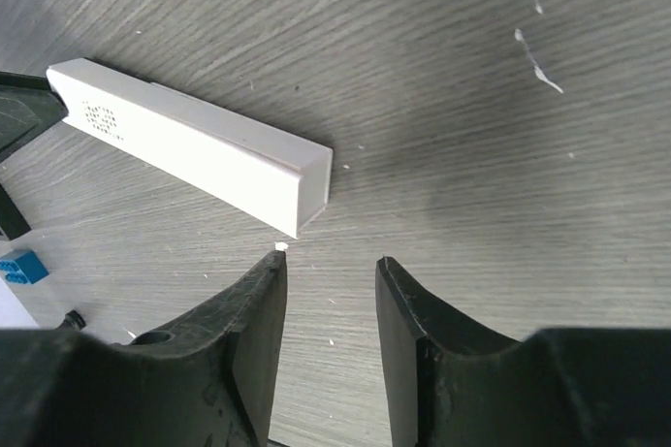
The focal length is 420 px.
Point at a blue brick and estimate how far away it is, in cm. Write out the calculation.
Position in the image: (20, 268)
Edge pixels: (12, 251), (29, 285)
Apparent size = √((29 - 12)² + (285 - 251)²) = 38 px
Physical size ≈ 4.1 cm
Distance from the camera = focal length × physical size / apparent size = 420 × 4.1 / 38 = 45.3 cm
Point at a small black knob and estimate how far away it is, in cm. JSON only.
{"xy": [72, 319], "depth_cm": 46.7}
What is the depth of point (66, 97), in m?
0.202
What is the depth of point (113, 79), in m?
0.195
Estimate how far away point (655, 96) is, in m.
0.104
